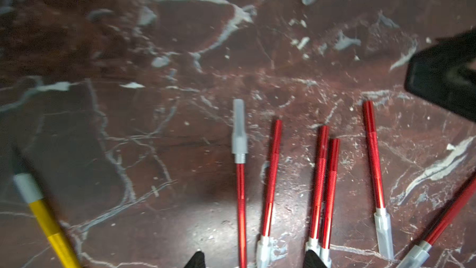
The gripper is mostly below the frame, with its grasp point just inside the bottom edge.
1. my fingertips and the translucent grey-white plastic cap near (417, 255): how far apart, in centimetres?
18.8
